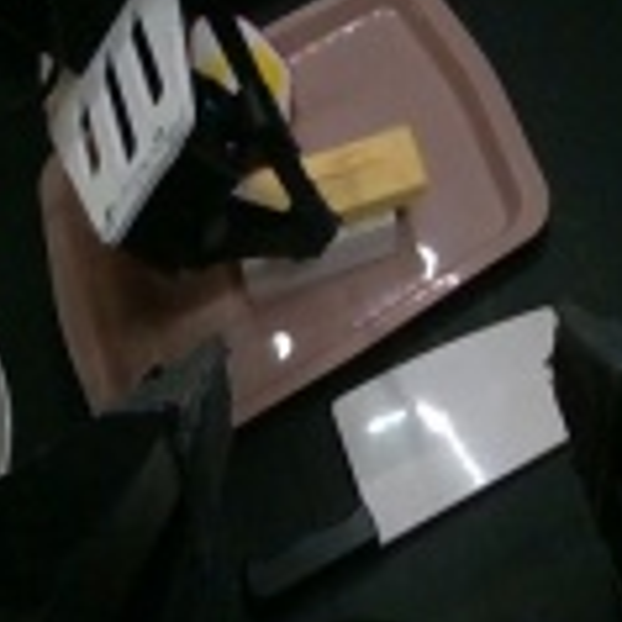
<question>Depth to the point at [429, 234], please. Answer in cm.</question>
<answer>The depth is 38.6 centimetres.</answer>
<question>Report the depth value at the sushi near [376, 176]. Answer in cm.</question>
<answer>Roughly 36.7 centimetres.</answer>
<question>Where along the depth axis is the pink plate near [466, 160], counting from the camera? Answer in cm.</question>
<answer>The camera is 40.1 centimetres from the pink plate near [466, 160].</answer>
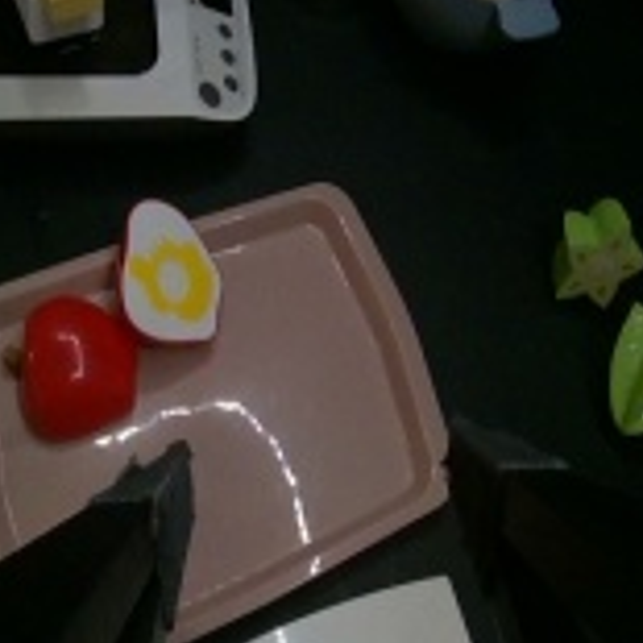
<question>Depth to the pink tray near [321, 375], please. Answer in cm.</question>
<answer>The depth is 33.4 centimetres.</answer>
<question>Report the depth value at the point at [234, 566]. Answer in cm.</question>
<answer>Roughly 28.5 centimetres.</answer>
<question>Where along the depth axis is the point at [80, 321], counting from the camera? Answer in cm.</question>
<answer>The camera is 29.0 centimetres from the point at [80, 321].</answer>
